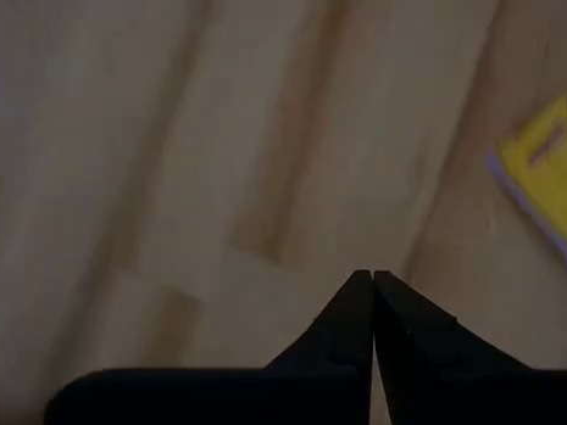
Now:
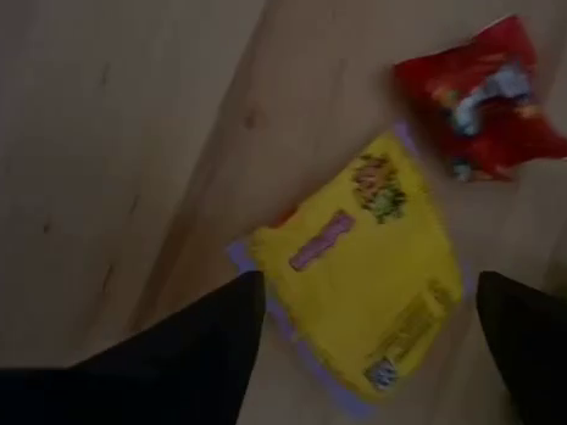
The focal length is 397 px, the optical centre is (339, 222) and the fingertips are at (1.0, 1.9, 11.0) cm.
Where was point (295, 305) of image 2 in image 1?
[532, 190]
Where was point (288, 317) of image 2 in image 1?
[527, 197]
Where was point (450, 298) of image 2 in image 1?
out of view
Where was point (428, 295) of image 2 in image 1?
out of view
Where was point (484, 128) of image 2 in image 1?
out of view
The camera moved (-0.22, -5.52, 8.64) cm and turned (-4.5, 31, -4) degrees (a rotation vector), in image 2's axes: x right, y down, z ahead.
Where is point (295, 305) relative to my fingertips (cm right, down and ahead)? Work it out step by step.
Same point in image 1: (532, 190)
Lens distortion: small
Without the rotation = (532, 190) rotated by (4.5, -31, 4) degrees = (307, 168)
Disparity in y = 168 - 305 = -137 px
Pixels from centre = 168 - 222 = -54 px
Depth = (focal length * move down - pixels from centre * move ahead) / disparity = (397 * (-5.52) - (-54) * 8.64) / (-137) = (-2191.44 - (-466.56)) / (-137) = -1724.88 / (-137) = 12.6 cm
Right of the camera = (x - centre x) * depth / focal length = (295 - 339) * 12.6 / 397 = -1.4 cm
Down from the camera = (y - centre y) * depth / focal length = (305 - 222) * 12.6 / 397 = 2.6 cm
From the fingertips = (right, down, depth) - fingertips = (-1.4, 2.6, 12.6) - (1.0, 1.9, 11.0) = (-2.4, 0.7, 1.6) cm
Would the fingertips close on that exact spot? maybe
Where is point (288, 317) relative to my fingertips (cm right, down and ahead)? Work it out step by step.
Same point in image 1: (527, 197)
Lens distortion: small
Without the rotation = (527, 197) rotated by (4.5, -31, 4) degrees = (302, 173)
Disparity in y = 173 - 317 = -144 px
Pixels from centre = 173 - 222 = -49 px
Depth = (focal length * move down - pixels from centre * move ahead) / disparity = (397 * (-5.52) - (-49) * 8.64) / (-144) = (-2191.44 - (-423.36)) / (-144) = -1768.08 / (-144) = 12.3 cm
Right of the camera = (x - centre x) * depth / focal length = (288 - 339) * 12.3 / 397 = -1.6 cm
Down from the camera = (y - centre y) * depth / focal length = (317 - 222) * 12.3 / 397 = 2.9 cm
From the fingertips = (right, down, depth) - fingertips = (-1.6, 2.9, 12.3) - (1.0, 1.9, 11.0) = (-2.6, 1.0, 1.3) cm
Would the fingertips close on that exact spot? maybe
